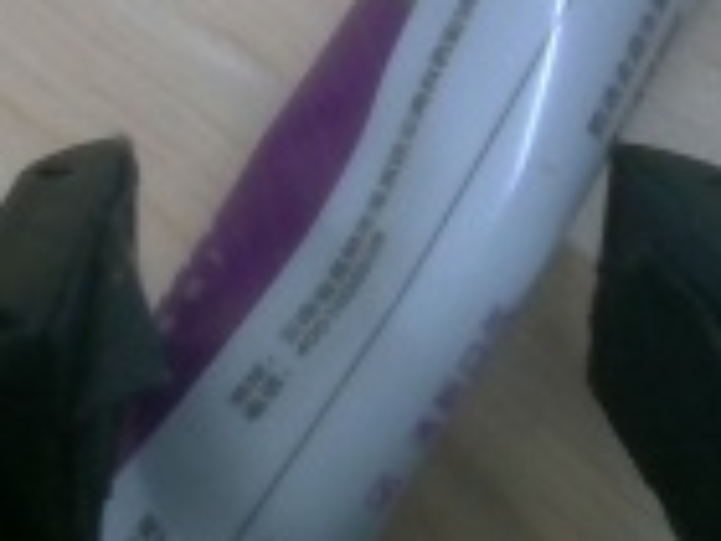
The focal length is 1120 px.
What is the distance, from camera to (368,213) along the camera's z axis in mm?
111

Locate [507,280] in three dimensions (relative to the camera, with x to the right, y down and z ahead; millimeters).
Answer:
(13, 1, 99)

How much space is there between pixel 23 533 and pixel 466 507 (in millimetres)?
67

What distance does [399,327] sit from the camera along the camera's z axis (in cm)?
11.1

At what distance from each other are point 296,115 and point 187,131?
1.8 centimetres

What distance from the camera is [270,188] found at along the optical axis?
11.8cm

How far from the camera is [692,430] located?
83mm

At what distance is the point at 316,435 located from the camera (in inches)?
4.40

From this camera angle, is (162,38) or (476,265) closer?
(476,265)

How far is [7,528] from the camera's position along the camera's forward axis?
0.073 metres

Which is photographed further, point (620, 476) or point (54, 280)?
point (620, 476)

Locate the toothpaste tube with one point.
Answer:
(543, 18)

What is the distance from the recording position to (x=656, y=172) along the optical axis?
0.092 m

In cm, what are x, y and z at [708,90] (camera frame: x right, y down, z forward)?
(4.0, -2.1, 13.0)

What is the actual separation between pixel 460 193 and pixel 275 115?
0.105 ft

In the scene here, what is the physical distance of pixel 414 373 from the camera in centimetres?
11.2

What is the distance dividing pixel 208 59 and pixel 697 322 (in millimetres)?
73

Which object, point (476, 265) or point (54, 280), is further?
point (476, 265)
